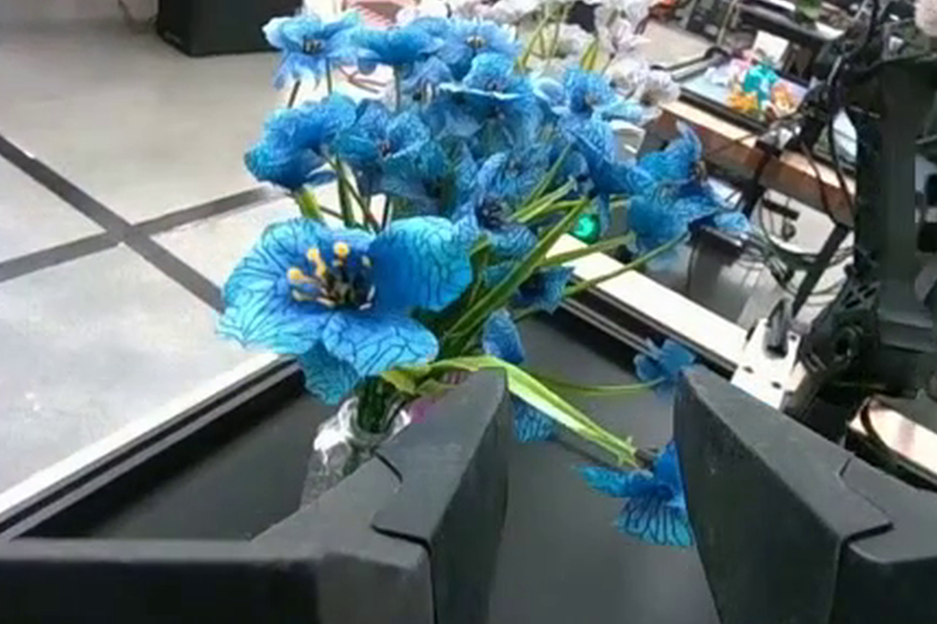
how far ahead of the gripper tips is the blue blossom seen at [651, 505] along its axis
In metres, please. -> Roughly 0.013 m ahead of the tips.
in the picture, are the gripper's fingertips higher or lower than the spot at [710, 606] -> In the picture, the gripper's fingertips appear higher than the spot at [710, 606].
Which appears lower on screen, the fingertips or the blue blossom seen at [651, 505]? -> In the picture, the blue blossom seen at [651, 505] appears lower than the fingertips.
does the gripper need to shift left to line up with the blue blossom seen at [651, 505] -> No.
